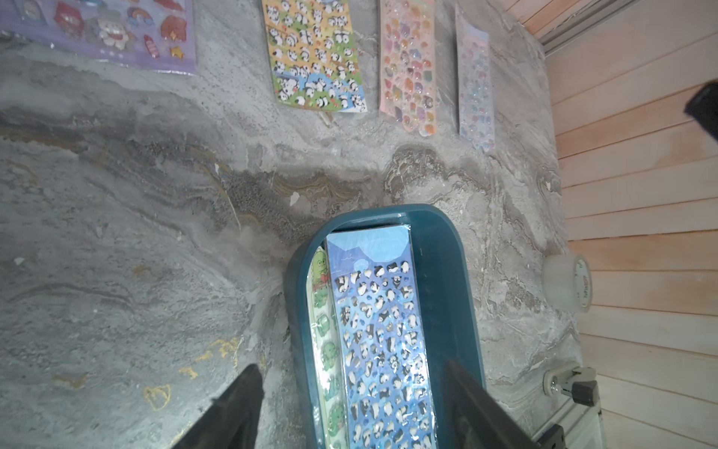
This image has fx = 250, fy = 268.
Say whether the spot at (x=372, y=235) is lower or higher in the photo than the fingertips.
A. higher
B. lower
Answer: A.
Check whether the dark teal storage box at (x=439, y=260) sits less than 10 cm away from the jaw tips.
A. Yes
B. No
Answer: B.
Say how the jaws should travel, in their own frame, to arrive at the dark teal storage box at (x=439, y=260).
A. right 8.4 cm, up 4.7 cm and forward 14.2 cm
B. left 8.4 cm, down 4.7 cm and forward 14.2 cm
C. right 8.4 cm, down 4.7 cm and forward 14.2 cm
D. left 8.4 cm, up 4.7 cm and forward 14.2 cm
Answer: C.
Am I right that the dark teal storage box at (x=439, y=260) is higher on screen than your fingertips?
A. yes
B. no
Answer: A.
